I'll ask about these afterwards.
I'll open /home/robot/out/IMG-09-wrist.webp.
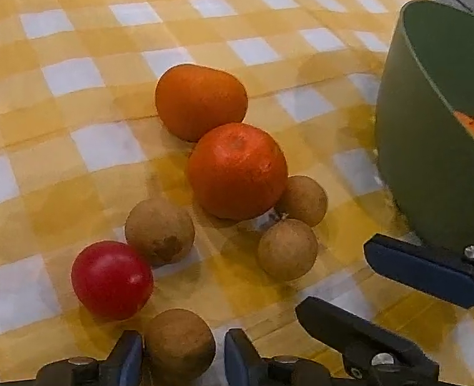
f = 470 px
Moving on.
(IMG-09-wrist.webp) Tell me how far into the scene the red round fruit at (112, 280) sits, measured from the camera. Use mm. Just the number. 159
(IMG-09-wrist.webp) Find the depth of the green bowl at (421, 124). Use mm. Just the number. 203
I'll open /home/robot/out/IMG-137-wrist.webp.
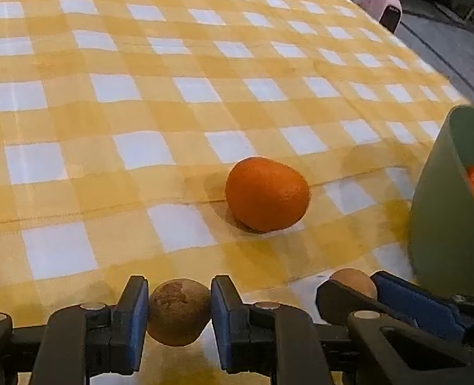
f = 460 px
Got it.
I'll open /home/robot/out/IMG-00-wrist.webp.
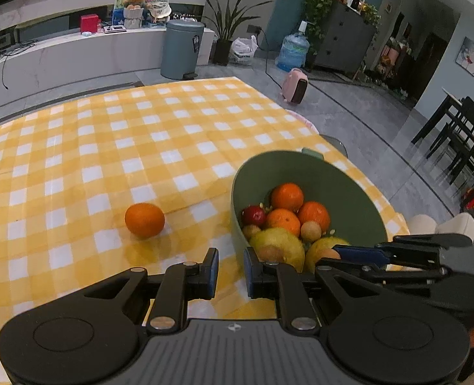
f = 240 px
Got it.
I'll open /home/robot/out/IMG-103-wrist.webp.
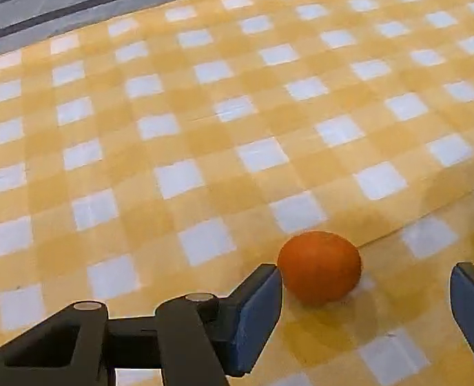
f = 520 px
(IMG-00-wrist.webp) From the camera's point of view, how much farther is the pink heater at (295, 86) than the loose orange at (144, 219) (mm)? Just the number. 1251
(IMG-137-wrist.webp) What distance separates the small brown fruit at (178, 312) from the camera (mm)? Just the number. 146
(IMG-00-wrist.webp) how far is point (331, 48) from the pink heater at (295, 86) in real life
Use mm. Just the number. 1469
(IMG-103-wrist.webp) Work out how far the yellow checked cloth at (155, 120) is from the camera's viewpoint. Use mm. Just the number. 396
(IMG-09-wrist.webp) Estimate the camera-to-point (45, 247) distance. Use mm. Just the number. 180
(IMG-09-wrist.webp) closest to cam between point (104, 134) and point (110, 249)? point (110, 249)
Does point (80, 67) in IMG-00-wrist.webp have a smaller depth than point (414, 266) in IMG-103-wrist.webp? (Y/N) N
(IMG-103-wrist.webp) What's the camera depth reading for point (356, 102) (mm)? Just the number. 398
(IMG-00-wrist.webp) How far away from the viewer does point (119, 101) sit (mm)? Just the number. 434
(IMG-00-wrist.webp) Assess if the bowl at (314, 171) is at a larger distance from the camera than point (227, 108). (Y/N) N
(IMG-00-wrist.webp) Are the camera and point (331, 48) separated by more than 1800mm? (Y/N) Y
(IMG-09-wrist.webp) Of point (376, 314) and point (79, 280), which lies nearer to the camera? point (79, 280)
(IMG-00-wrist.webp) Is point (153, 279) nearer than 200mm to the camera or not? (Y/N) Y
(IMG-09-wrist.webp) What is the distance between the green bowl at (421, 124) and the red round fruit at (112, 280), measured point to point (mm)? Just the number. 151
